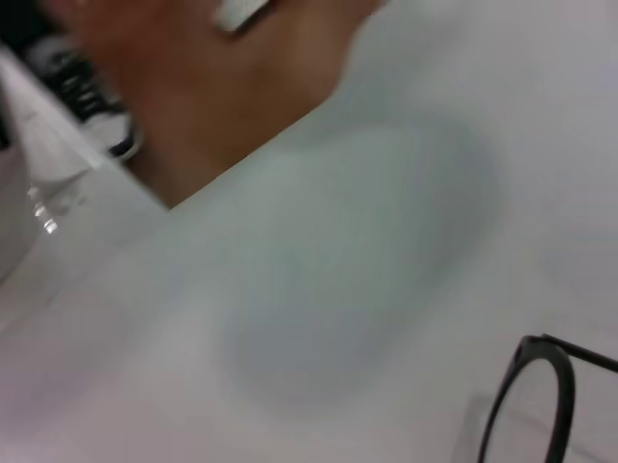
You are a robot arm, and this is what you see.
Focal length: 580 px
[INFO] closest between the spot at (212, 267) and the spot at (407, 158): The spot at (212, 267).
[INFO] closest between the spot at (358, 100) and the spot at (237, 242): The spot at (237, 242).
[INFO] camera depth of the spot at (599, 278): 32.4 centimeters.
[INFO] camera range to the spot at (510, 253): 31.1 centimeters.
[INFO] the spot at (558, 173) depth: 33.9 centimeters.
